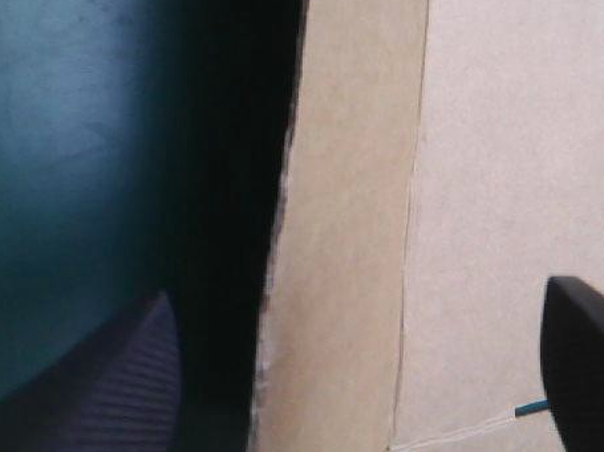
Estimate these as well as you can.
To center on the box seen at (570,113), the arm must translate right.
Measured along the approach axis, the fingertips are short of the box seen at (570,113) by 6 in.
